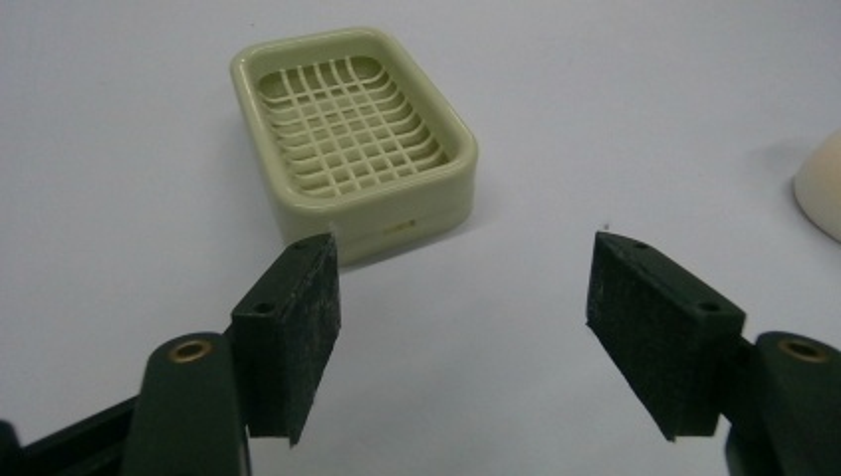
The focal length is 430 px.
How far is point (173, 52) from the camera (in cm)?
26.7
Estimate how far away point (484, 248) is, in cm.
18.4
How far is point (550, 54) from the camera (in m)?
0.285
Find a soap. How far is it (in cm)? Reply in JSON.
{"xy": [820, 187], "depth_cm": 19.5}
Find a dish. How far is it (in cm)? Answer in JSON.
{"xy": [356, 135], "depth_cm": 20.1}
